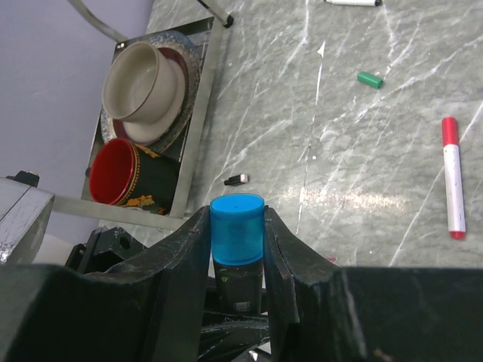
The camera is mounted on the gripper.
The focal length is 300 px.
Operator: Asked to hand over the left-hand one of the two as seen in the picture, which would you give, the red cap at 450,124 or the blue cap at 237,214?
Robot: The blue cap.
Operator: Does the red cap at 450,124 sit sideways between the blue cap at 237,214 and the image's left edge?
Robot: No.
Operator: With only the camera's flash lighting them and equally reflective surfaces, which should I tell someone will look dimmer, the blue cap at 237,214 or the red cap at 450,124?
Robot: The red cap.
